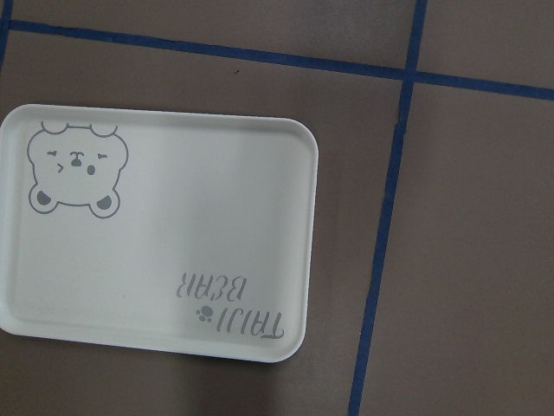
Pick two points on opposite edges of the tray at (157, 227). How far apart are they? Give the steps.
Real size: about 22.5 cm
Edge pixels: (147, 348), (160, 111)
Size in the image = sqrt((160 - 147)^2 + (348 - 111)^2) = 237 px
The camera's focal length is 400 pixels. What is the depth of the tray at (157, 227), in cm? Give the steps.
Distance = focal length * real size / size in the image = 400 * 22.5 / 237 = 38.0 cm
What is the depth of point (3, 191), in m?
0.392
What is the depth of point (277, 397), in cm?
37.5
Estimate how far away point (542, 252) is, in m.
0.359
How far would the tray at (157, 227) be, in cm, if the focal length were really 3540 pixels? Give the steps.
Distance = focal length * real size / size in the image = 3540 * 22.5 / 237 = 336.1 cm
